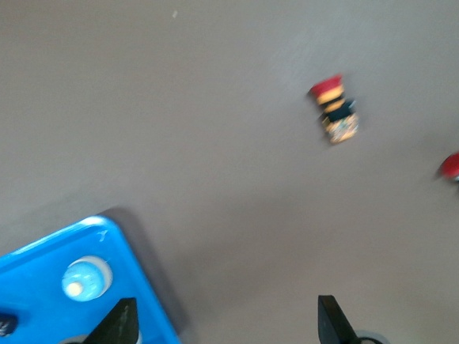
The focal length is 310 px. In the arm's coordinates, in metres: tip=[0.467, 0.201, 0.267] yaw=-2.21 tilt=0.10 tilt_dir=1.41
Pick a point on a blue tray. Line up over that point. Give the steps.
Blue tray: pixel (27, 274)
Where the gripper would land: (254, 202)
Error right in the picture ≈ -0.346 m
Error up in the picture ≈ -0.111 m
Picture right, in the arm's axes = (cos(yaw), sin(yaw)) = (cos(-2.21), sin(-2.21)) = (-0.597, -0.803)
Picture up, in the arm's axes = (-sin(yaw), cos(yaw)) = (0.803, -0.597)
Move = error right · picture right + error up · picture up = -0.346 · (-0.597, -0.803) + (-0.111) · (0.803, -0.597) = (0.117, 0.344) m
Goal = tip + move = (0.467, 0.201) + (0.117, 0.344) = (0.584, 0.545) m
Distance to move = √(0.117² + 0.344²) = 0.363 m
Lined up before moving (within 0.02 m)? 0.363 ≥ 0.02, so no
